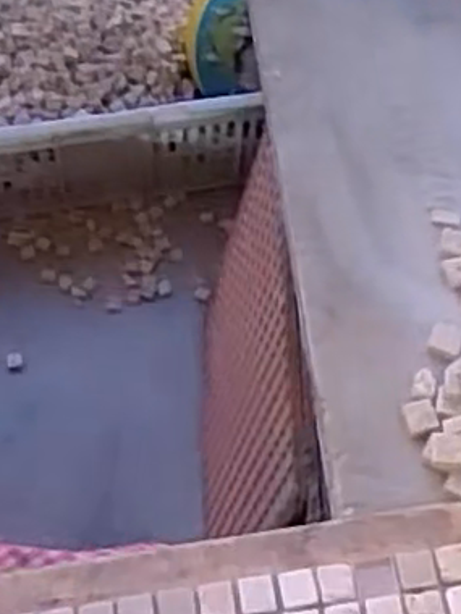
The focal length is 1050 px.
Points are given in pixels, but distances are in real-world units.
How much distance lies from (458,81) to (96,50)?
0.530 metres

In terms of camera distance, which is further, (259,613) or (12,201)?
(12,201)

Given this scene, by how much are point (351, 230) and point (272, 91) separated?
99mm

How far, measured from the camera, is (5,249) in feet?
3.650

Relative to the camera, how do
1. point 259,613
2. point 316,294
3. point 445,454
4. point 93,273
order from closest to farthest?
point 259,613
point 445,454
point 316,294
point 93,273

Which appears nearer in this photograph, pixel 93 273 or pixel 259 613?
pixel 259 613

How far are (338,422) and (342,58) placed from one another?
0.789ft

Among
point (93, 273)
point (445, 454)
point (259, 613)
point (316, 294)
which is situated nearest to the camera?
point (259, 613)

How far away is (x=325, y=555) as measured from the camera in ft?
1.538

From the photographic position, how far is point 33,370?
104.9 centimetres

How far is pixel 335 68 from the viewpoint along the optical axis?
628mm

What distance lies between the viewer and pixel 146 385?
1057 millimetres

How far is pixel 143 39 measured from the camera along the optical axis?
3.620ft

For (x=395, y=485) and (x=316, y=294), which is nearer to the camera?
(x=395, y=485)

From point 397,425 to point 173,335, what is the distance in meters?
0.592

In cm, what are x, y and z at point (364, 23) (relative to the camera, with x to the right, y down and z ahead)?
(8.5, -17.9, 65.5)

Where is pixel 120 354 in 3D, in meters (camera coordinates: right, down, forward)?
(-0.112, 0.048, 1.070)

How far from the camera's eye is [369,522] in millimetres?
477

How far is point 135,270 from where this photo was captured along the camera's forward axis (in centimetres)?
111.5

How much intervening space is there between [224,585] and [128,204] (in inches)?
29.07

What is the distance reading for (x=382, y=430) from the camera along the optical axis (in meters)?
0.511

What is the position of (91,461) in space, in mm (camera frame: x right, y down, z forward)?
(-134, 149, 1016)

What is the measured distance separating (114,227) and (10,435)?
0.257 m
